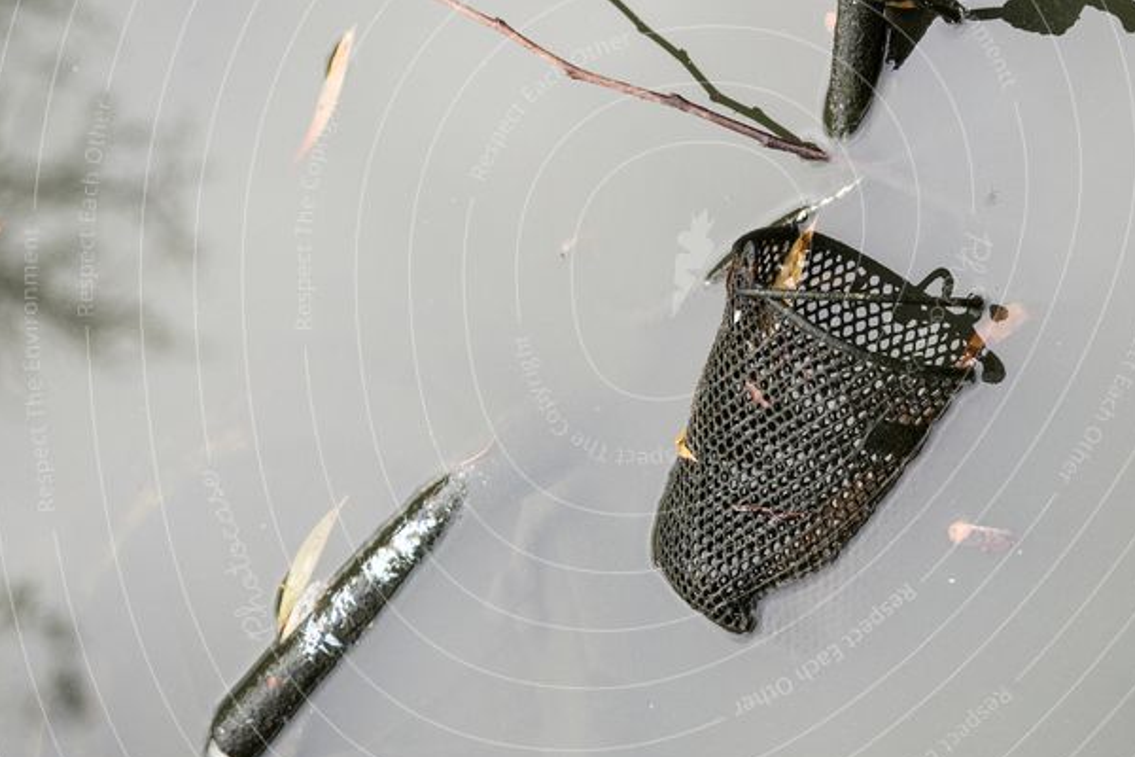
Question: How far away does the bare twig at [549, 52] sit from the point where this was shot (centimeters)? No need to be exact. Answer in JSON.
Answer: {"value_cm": 107}

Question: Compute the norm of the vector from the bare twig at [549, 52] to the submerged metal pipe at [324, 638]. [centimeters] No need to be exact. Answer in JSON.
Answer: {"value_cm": 33}

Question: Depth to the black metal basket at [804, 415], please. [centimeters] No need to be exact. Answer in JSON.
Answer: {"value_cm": 100}

